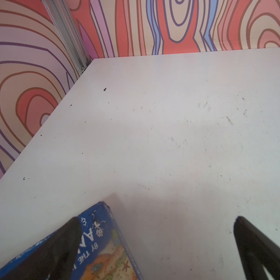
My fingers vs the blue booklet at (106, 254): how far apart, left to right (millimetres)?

left: 39

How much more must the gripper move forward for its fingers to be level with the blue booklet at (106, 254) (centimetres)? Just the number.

0.7

